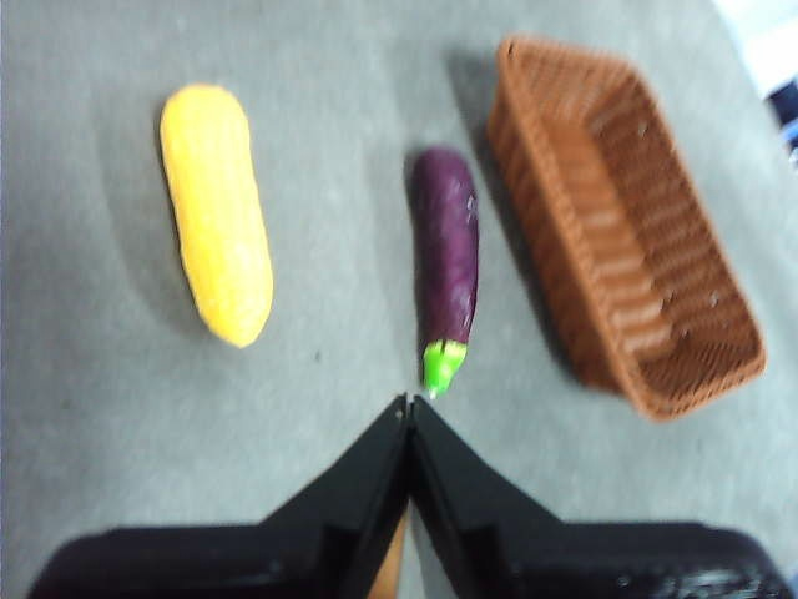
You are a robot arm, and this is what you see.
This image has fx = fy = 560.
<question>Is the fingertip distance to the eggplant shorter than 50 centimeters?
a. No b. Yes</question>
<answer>b</answer>
